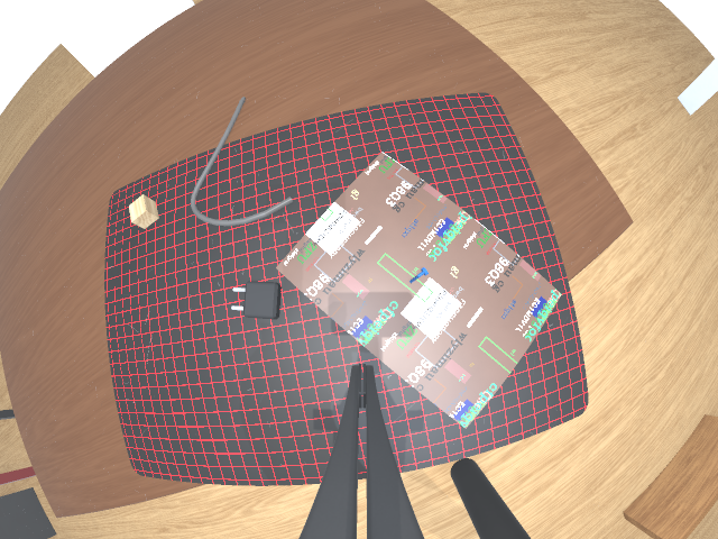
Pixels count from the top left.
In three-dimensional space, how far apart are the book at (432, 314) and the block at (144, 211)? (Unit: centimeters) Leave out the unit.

35.0

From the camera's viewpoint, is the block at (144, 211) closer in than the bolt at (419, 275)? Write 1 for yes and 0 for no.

0

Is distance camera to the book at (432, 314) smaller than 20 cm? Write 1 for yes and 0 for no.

0

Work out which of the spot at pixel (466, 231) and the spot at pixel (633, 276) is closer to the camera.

spot at pixel (466, 231)

